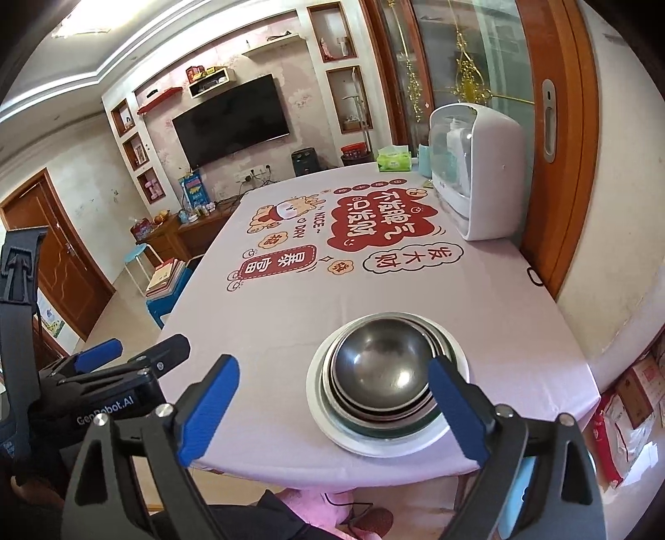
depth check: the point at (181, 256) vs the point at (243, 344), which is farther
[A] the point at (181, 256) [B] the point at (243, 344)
[A]
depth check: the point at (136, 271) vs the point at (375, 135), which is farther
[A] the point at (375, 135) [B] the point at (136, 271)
[B]
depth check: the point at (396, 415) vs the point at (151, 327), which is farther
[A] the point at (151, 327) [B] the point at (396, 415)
[A]
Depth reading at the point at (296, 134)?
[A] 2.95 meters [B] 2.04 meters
[B]
